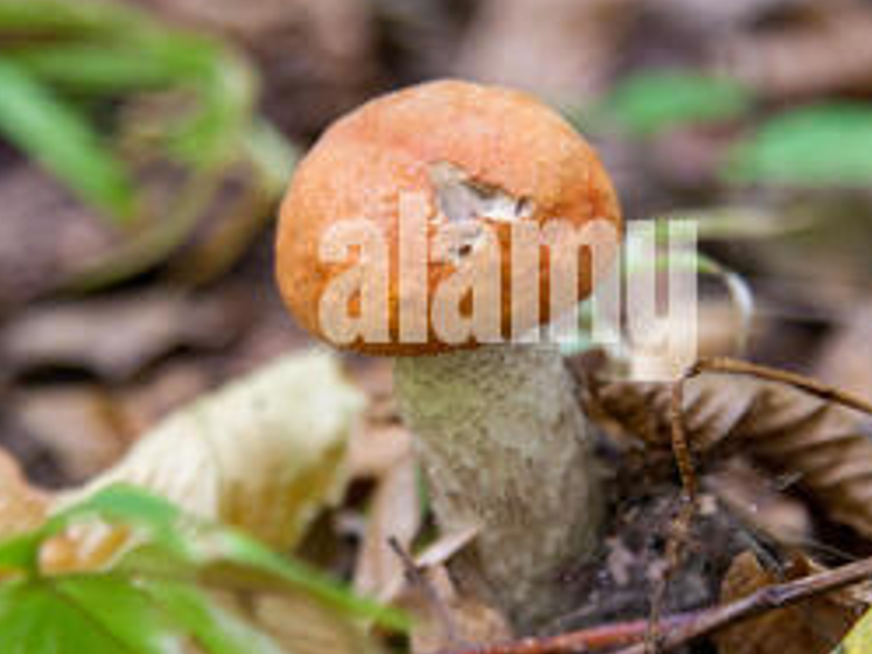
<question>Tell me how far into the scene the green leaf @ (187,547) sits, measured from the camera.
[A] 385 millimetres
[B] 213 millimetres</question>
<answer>[B]</answer>
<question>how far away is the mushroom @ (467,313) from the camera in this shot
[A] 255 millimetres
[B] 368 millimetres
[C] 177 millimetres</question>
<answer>[A]</answer>
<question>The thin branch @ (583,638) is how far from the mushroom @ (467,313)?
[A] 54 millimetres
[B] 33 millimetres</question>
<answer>[A]</answer>
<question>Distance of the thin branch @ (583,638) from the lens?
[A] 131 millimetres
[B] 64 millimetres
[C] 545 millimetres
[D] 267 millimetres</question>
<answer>[D]</answer>
